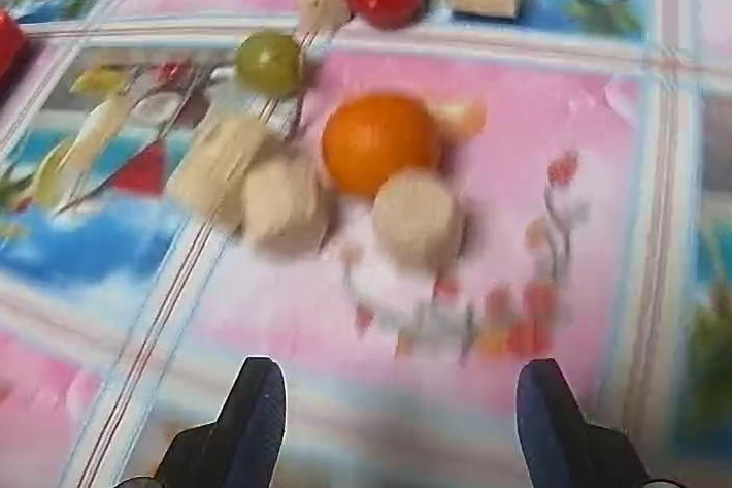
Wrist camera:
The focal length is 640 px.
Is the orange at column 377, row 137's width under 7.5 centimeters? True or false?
true
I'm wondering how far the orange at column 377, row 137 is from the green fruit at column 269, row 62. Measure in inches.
around 2.7 inches
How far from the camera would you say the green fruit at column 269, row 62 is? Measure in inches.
around 8.8 inches
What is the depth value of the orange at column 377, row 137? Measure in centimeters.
around 17.9 centimeters
